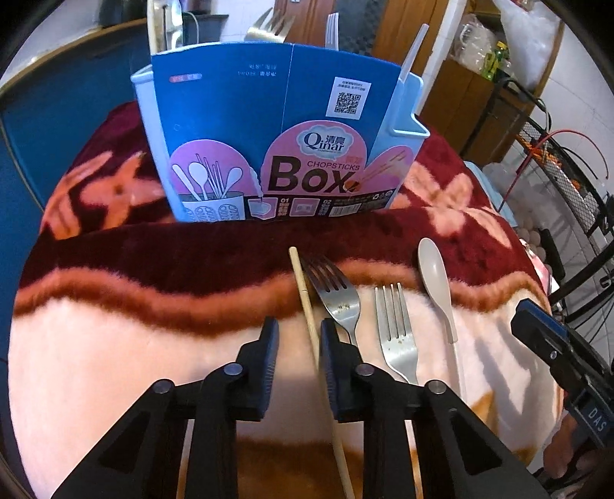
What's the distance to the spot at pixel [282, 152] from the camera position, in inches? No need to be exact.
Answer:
about 5 inches
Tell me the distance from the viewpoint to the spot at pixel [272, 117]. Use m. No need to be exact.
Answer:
about 0.10 meters
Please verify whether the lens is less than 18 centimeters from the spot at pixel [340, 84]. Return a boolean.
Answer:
true
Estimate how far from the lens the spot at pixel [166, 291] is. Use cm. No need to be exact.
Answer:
about 12 centimeters
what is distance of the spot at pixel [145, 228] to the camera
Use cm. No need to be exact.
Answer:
about 14 centimeters
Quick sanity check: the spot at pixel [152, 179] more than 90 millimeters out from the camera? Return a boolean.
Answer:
true
